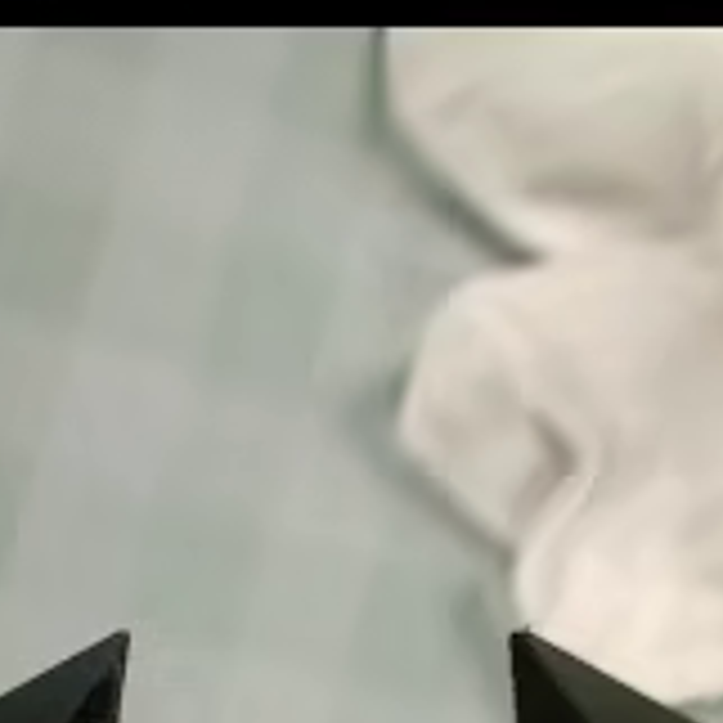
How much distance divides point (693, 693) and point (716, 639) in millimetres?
22

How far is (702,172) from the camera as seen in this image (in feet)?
1.314

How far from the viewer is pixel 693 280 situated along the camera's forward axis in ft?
1.302

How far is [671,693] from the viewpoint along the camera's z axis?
0.382 m

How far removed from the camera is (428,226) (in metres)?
0.376

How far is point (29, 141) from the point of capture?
13.70 inches

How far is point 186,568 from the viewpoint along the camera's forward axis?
34.4 centimetres

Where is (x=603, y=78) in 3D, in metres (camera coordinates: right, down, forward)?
(0.088, -0.102, 0.392)

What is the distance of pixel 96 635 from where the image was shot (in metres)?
0.335

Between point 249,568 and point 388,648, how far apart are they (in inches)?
2.27

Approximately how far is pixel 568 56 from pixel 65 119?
0.592ft

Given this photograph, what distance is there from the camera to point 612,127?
0.393 meters

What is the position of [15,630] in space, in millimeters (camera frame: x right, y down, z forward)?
(-114, 89, 329)

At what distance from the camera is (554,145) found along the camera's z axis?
1.273ft

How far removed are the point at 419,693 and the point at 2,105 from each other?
9.72 inches

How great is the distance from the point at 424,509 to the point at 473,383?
0.161 ft

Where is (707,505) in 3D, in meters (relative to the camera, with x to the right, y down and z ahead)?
(0.131, 0.055, 0.393)

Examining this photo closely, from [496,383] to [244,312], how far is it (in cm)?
9.5
